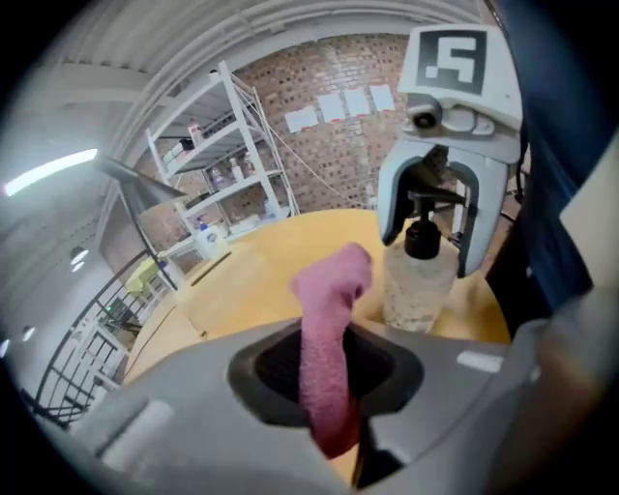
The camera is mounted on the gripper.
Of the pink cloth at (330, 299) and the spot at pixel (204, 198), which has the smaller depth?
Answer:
The pink cloth at (330, 299), it seems.
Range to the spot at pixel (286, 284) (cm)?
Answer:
30.6cm or so.
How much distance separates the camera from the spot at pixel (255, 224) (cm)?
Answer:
Depth: 126.4cm.
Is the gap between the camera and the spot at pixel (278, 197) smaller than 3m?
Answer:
Yes
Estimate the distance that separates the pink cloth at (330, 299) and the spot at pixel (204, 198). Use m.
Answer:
roughly 1.470m
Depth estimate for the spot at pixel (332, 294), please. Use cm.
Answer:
It's roughly 9.9cm from the lens.
